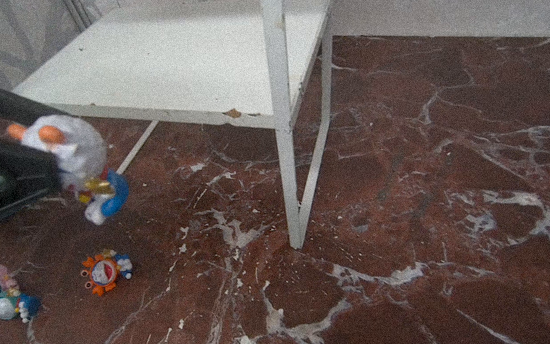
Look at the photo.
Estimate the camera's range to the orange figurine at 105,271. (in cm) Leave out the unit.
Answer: 30.3
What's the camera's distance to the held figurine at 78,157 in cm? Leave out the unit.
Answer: 10.7
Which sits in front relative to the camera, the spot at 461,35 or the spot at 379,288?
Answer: spot at 379,288
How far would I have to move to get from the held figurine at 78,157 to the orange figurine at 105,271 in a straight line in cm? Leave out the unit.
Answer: 24.7
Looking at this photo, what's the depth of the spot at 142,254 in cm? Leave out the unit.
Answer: 33.9
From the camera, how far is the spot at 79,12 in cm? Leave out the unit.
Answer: 80.9
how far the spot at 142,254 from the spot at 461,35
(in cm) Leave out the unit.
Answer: 64.1
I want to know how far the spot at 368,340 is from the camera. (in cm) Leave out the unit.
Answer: 25.8
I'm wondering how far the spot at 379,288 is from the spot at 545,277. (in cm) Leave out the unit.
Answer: 14.3
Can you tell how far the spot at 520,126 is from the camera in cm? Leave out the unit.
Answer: 40.3
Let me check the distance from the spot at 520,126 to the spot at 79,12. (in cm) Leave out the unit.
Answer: 99.8
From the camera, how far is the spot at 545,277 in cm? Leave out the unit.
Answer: 28.0
